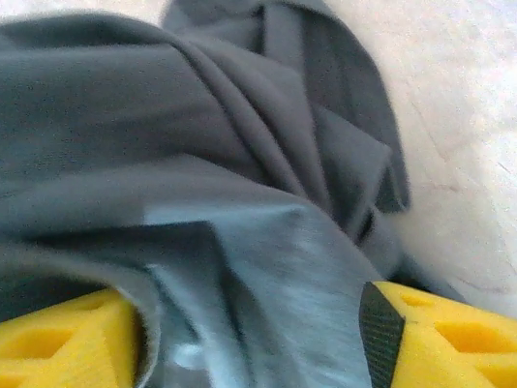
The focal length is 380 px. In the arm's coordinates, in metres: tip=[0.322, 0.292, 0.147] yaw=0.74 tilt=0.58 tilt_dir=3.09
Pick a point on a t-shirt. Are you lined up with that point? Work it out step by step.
T-shirt: at (184, 120)
Going straight down, the gripper lands at: (292, 265)
Offset right in the picture ≈ -0.029 m
Offset up in the picture ≈ 0.045 m
Picture right, in the arm's axes = (cos(yaw), sin(yaw)) = (cos(0.74), sin(0.74)) = (0.738, 0.674)
Picture up, in the arm's axes = (-sin(yaw), cos(yaw)) = (-0.674, 0.738)
Move = offset right × picture right + offset up × picture up = -0.029 × (0.738, 0.674) + 0.045 × (-0.674, 0.738) = (-0.052, 0.014) m
Target = tip + move = (0.322, 0.292) + (-0.052, 0.014) = (0.270, 0.306) m
Distance to move = √((-0.052)² + 0.014²) = 0.054 m
Lined up (within 0.02 m)? 0.054 ≥ 0.02, so no
